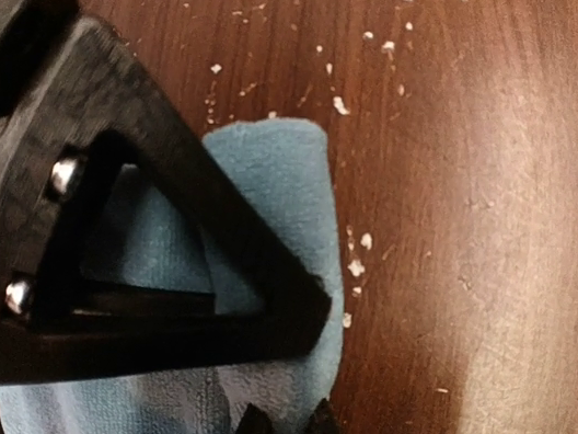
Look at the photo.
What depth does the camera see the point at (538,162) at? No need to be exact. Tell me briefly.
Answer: The camera is 3 inches from the point at (538,162).
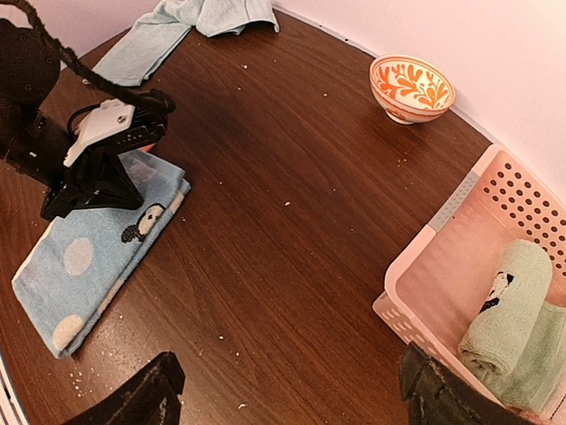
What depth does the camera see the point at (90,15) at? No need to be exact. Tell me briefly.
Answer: The camera is 19 inches from the point at (90,15).
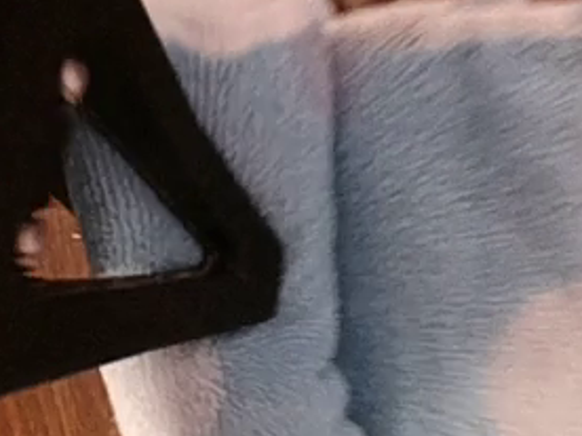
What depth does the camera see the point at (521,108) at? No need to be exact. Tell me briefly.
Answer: The camera is 4 inches from the point at (521,108).
